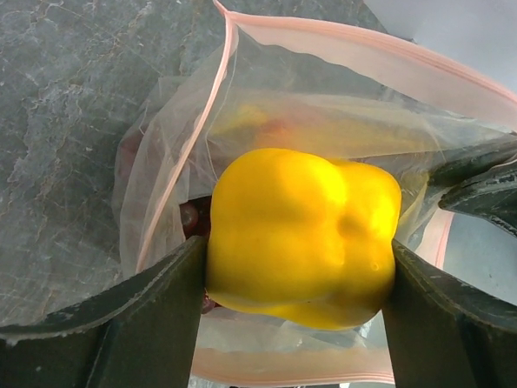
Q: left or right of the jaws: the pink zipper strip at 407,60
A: Right!
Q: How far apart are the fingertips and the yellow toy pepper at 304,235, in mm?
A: The yellow toy pepper at 304,235 is 40 mm away.
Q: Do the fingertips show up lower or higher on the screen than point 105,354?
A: In the picture, the fingertips appear higher than point 105,354.
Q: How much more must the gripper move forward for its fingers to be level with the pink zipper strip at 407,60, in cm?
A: 1.7 cm more.
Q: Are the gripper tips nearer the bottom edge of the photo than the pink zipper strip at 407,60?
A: Yes.
